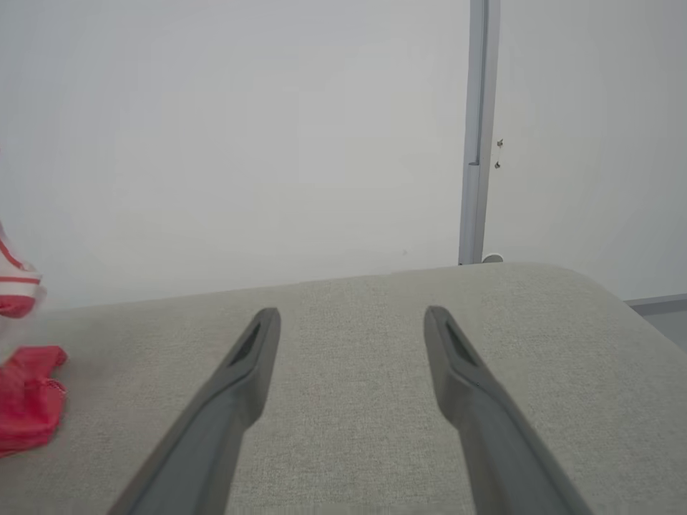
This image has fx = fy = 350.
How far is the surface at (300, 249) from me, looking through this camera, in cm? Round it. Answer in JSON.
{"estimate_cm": 64}
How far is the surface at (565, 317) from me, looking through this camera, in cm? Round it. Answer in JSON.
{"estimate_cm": 37}
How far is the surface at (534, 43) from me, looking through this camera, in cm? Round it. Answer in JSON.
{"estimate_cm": 57}
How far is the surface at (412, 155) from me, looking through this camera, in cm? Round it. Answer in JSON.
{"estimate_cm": 58}
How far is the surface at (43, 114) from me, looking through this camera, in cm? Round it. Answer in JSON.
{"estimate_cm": 52}
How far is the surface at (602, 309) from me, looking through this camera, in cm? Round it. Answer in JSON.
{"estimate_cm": 38}
